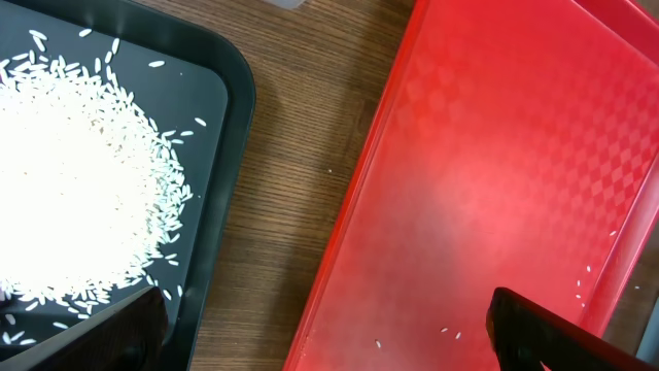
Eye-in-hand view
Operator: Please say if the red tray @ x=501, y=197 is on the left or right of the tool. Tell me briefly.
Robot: Right for the red tray @ x=501, y=197.
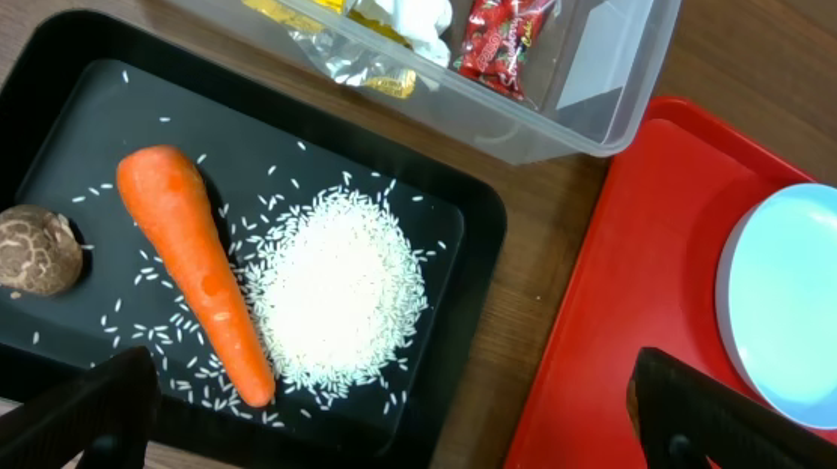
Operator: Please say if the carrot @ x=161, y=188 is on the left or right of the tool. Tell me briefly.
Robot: Left for the carrot.
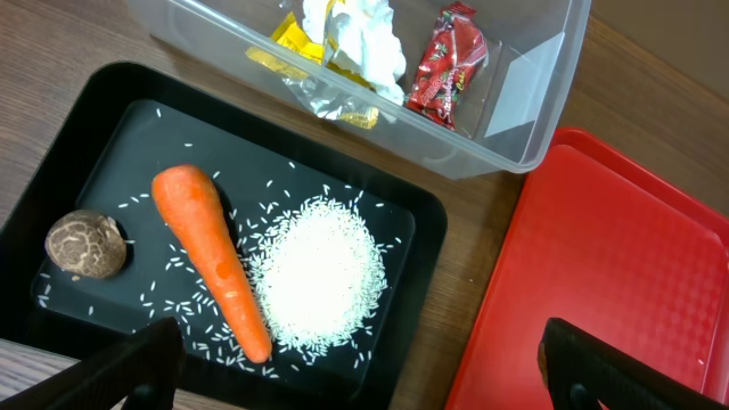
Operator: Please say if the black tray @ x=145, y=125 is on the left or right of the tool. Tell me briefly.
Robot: Left for the black tray.
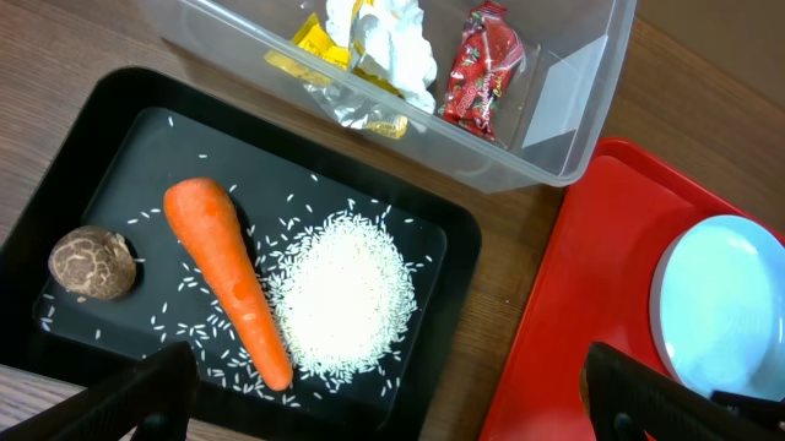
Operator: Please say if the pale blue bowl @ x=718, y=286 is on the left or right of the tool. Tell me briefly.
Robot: Right for the pale blue bowl.
